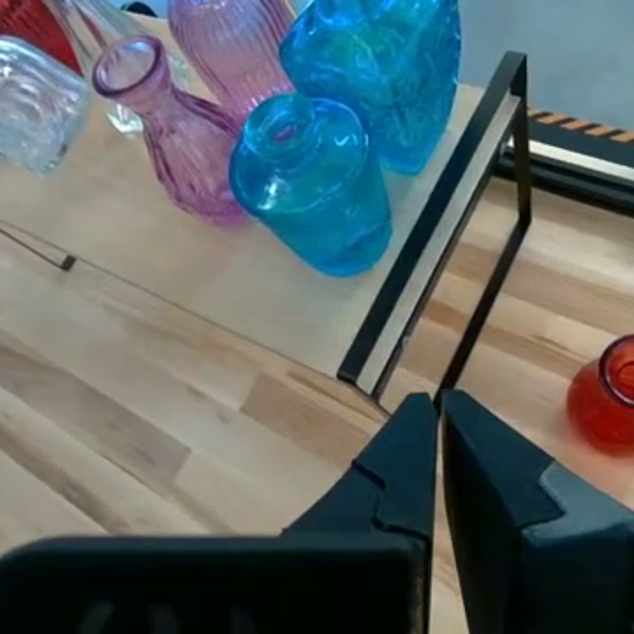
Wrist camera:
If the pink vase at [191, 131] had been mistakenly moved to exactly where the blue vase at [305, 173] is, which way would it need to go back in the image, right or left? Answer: left
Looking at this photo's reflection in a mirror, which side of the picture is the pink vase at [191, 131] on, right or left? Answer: right
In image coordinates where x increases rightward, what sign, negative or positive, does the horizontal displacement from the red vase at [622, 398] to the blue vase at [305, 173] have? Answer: negative
